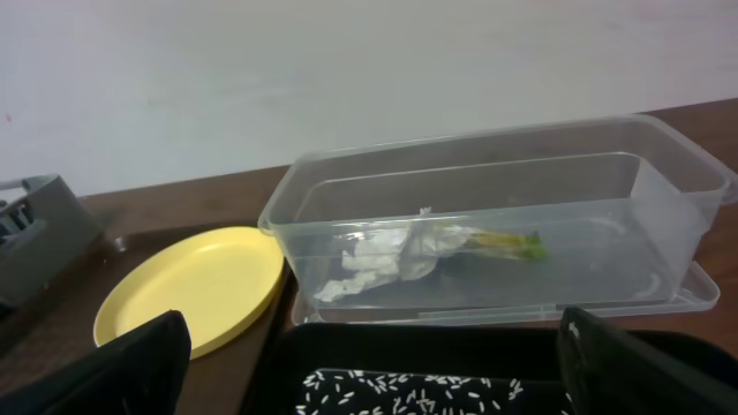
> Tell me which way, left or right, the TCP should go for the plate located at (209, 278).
left
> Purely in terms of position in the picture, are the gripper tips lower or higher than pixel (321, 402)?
higher
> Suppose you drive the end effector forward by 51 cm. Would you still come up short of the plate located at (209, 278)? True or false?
false
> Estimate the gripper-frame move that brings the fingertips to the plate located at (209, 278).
left: 17.1 cm, down: 16.8 cm, forward: 26.1 cm
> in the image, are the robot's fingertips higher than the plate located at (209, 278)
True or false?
false
